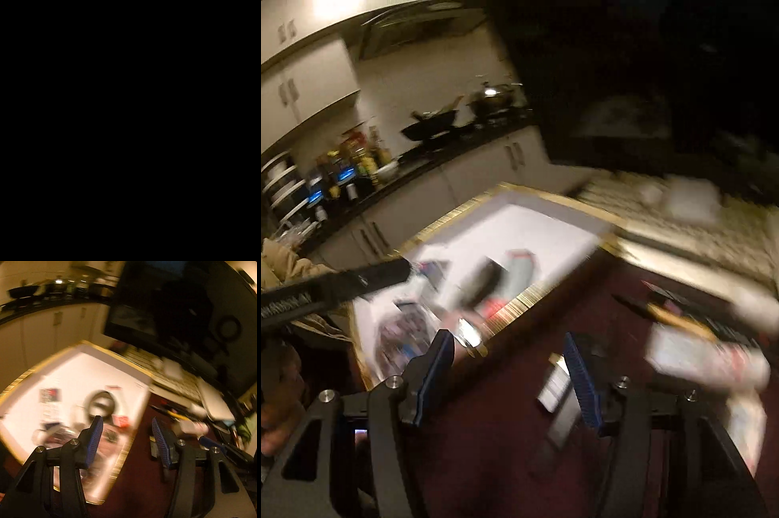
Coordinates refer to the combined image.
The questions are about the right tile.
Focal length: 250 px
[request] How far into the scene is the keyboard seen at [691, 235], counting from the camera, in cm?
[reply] 22.7cm
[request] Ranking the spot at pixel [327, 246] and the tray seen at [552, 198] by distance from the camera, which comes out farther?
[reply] the spot at pixel [327, 246]
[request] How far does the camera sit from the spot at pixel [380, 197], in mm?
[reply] 812mm
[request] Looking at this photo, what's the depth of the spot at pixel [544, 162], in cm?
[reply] 129.5cm
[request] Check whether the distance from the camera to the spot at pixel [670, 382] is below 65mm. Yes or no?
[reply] no
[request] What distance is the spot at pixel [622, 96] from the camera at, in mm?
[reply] 251mm
